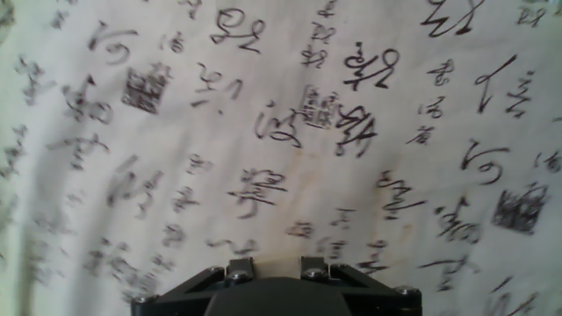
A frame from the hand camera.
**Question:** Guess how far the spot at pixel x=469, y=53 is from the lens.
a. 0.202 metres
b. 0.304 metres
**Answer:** b.

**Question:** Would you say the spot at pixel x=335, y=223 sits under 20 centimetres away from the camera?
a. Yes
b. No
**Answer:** b.

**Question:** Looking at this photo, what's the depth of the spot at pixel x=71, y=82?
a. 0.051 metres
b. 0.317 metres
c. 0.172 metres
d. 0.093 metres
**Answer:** b.

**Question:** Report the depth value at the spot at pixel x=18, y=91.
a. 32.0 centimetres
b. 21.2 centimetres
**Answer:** a.

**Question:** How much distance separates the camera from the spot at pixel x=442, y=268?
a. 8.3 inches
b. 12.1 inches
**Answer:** b.

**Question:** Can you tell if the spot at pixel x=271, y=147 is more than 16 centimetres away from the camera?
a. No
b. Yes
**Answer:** b.

